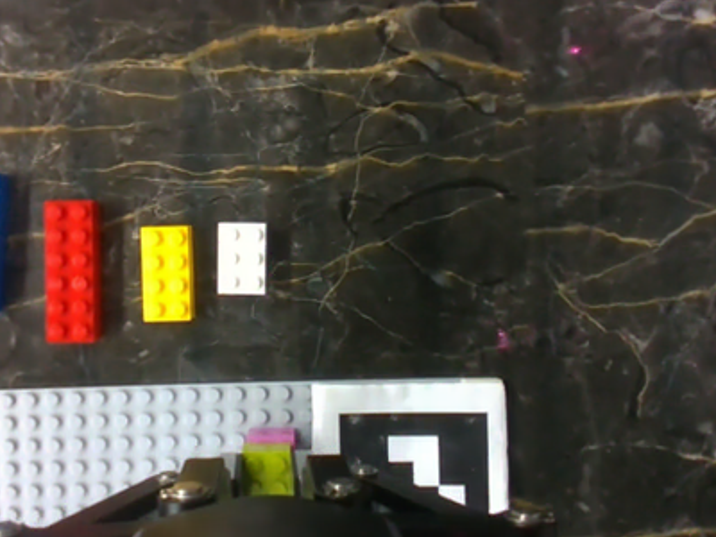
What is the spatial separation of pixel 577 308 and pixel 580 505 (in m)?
0.067

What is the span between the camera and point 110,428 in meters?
0.275

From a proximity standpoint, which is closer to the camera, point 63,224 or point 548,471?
point 63,224

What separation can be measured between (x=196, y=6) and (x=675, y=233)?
178 mm

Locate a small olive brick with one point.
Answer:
(272, 475)

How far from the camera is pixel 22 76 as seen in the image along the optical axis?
267 millimetres

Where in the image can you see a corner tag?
(419, 441)

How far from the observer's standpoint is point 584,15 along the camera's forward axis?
10.87 inches

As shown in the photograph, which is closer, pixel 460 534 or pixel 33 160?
pixel 460 534

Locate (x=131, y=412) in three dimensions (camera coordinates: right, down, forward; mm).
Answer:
(-78, 50, 275)

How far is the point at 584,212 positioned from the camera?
11.03 inches

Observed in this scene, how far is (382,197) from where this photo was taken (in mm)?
276

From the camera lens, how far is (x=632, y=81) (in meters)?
0.278

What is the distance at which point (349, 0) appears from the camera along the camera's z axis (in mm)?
272

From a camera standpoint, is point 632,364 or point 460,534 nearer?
point 460,534

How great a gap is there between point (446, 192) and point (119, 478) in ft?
0.490

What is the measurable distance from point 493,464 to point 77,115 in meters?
0.185

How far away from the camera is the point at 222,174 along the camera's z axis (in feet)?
0.895

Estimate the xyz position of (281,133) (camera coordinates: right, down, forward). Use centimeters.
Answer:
(-2.6, -4.6, 27.3)
